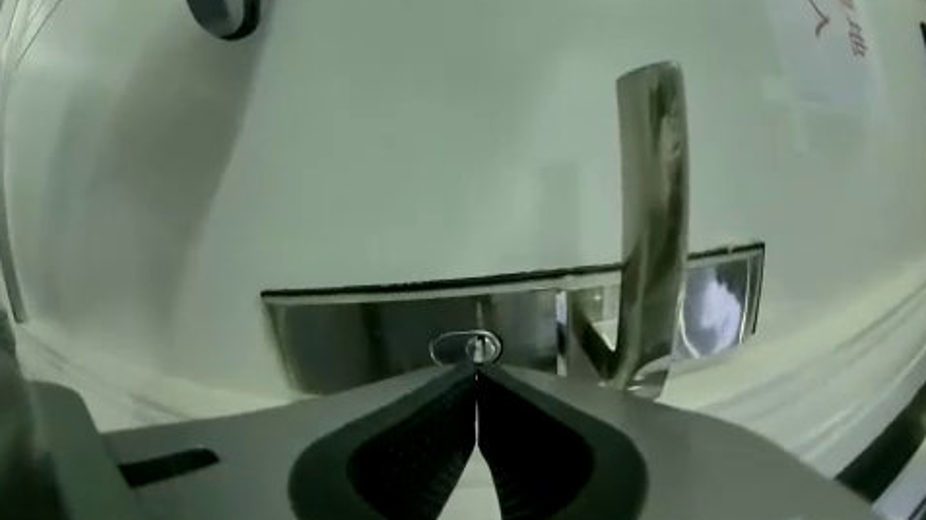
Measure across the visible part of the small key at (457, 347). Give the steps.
Actual span ≈ 4.1 cm
Edges: (429, 347), (501, 347)
Span in the image = 501 − 429 = 72 px
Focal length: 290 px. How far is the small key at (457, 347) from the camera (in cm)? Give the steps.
Depth = focal length × actual span / span in the image = 290 × 4.1 / 72 = 16.5 cm
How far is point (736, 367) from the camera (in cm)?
15.3
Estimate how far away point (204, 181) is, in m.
0.162
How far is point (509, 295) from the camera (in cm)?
15.6
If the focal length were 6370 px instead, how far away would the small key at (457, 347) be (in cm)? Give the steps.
Depth = focal length × actual span / span in the image = 6370 × 4.1 / 72 = 362.7 cm
